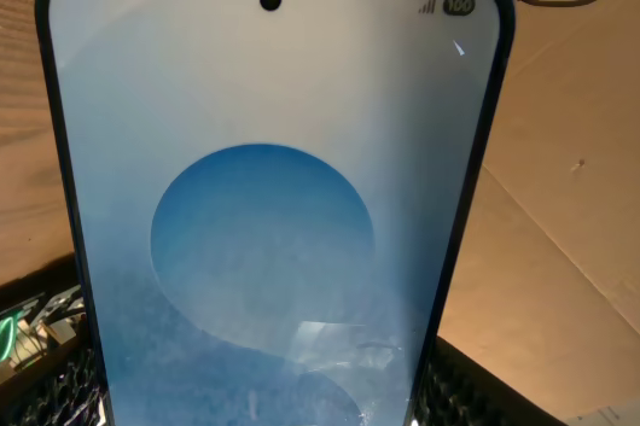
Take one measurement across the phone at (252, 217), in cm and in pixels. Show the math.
Actual size ≈ 7.4 cm
Endpoints: (70, 217), (465, 217)
Size in the image = 465 - 70 = 395 px
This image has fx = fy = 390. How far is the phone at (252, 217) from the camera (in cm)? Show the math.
Depth = focal length · actual size / size in the image = 390 · 7.4 / 395 = 7.3 cm
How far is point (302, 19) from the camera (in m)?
0.060
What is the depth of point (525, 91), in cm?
70.0
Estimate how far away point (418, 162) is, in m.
0.069
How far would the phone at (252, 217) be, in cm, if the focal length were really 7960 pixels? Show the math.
Depth = focal length · actual size / size in the image = 7960 · 7.4 / 395 = 149.1 cm
